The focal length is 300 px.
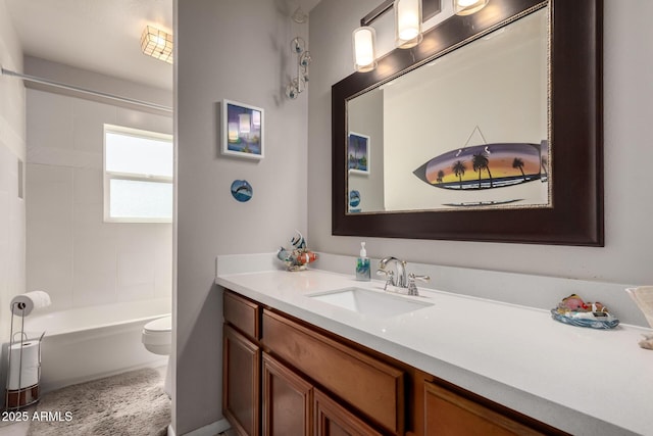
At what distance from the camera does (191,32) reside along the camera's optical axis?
5.32ft

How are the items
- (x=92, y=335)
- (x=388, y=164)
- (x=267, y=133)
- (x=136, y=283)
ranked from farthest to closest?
1. (x=136, y=283)
2. (x=92, y=335)
3. (x=267, y=133)
4. (x=388, y=164)

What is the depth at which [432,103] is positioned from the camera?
130 centimetres

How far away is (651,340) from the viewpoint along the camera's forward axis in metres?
0.65

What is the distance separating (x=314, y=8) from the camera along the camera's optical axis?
1967 millimetres

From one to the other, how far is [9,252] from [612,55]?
334 cm

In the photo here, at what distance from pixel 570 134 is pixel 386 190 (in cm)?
75

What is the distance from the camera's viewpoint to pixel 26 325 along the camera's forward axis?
7.85ft

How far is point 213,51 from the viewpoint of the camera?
1.70 m

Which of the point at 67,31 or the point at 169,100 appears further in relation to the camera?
the point at 169,100

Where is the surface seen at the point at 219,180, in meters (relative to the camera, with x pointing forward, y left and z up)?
(1.70, 0.61, 0.22)

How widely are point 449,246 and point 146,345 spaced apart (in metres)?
2.20

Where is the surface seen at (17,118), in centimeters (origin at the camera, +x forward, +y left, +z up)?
(231, 239, 77)

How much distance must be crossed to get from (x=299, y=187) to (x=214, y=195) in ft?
1.85

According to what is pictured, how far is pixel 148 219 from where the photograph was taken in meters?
3.12

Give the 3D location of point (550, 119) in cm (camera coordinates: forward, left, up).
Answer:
(93, -70, 31)

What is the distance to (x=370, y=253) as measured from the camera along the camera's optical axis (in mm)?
1572

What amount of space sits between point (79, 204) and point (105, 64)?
131cm

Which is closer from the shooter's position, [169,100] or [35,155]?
[35,155]

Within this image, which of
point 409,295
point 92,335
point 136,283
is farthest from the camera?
point 136,283

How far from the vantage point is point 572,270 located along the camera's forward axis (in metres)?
0.90

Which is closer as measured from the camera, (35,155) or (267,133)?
(267,133)

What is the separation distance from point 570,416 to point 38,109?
12.5 feet
